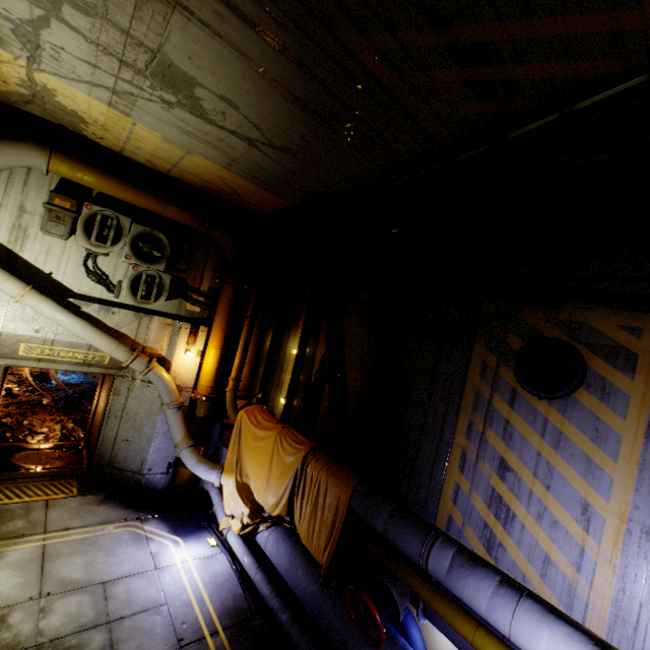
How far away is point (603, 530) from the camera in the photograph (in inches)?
145

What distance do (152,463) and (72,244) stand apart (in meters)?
5.15

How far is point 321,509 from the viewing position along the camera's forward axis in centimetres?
532

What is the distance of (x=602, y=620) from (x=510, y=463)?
168cm

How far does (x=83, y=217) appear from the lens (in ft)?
20.4

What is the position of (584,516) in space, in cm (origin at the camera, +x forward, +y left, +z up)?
(383, -306, -226)

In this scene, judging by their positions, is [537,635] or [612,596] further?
[612,596]

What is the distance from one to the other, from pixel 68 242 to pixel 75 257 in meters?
0.31

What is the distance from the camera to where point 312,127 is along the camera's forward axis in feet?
14.3

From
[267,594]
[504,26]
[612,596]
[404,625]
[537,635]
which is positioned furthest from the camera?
[267,594]

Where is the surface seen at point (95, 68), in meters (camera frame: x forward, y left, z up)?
(4.20, 2.96, 3.31)

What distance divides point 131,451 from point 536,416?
8.24 meters

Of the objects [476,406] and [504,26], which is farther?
[476,406]

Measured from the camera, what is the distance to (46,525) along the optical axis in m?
5.88

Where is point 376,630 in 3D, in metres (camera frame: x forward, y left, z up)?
(4.41, -0.70, -4.14)

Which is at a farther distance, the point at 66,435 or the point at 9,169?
the point at 66,435

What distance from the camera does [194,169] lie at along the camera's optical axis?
6.55 metres

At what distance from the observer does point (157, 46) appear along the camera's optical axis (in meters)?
3.58

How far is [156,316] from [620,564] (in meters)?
8.59

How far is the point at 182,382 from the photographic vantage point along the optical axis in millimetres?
7895

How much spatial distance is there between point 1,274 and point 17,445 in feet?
16.1

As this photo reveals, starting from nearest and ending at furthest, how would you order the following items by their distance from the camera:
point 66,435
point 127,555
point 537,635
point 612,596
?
1. point 537,635
2. point 612,596
3. point 127,555
4. point 66,435

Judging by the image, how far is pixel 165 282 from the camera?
23.7 ft
